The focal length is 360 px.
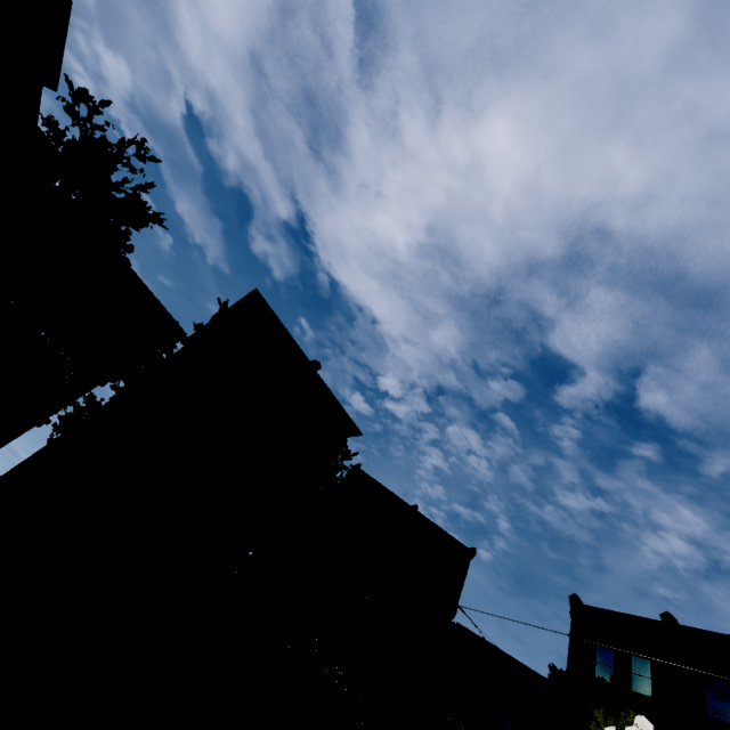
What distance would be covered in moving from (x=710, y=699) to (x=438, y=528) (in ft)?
50.4

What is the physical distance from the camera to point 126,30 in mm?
73812

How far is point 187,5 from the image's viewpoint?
77250 millimetres

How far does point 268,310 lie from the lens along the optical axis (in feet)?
72.3

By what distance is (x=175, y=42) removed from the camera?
78312mm

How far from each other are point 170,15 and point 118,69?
1619 centimetres

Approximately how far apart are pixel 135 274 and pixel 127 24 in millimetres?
93796

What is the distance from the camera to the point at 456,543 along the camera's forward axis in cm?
2562

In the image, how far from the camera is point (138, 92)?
3036 inches

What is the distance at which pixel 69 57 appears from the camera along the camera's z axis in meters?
70.2

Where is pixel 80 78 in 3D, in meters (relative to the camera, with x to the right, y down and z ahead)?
(-55.89, -56.34, 71.69)

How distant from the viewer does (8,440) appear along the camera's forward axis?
12.9 meters

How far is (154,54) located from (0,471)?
87.4 metres

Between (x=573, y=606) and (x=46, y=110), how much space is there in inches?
4283

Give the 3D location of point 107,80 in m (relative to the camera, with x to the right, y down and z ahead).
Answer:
(-52.23, -57.79, 74.12)

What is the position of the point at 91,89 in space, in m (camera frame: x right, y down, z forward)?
(-54.59, -55.05, 72.94)

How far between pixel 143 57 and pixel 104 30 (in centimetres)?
688

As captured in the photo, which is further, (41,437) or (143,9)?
(143,9)

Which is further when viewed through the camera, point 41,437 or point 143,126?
point 143,126

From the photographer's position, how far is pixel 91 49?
71.9m
